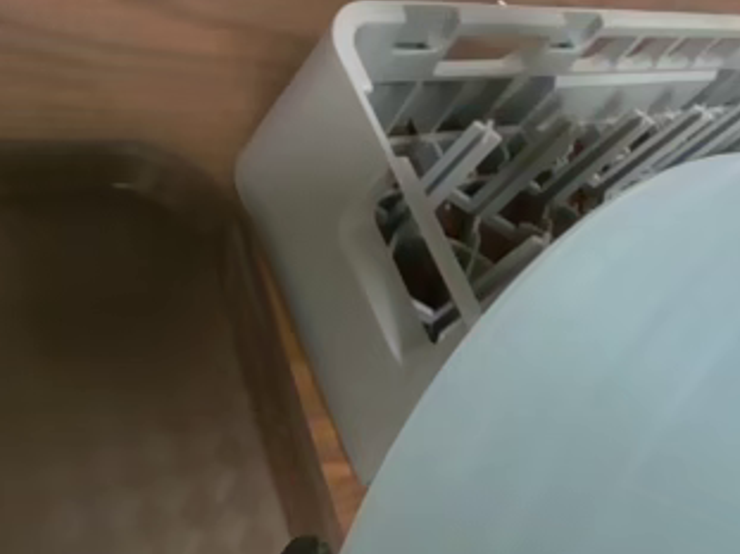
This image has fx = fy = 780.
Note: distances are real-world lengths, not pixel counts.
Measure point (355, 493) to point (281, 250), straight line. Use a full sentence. In the real scene, point (355, 493) and point (281, 250) are separated by 4.2 in, point to point.
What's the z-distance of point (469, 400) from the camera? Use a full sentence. Measured from the camera, point (469, 400) is 2.8 in away.
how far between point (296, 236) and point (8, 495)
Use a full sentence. The 3D distance between point (296, 236) and point (8, 495) comes to 5.5 in.
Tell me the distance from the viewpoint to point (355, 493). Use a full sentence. Along the camera's viewing axis, point (355, 493) is 12.5 in out.
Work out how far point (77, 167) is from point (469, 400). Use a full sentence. The segment joining point (77, 167) and point (469, 400) has a length of 11.4 in.
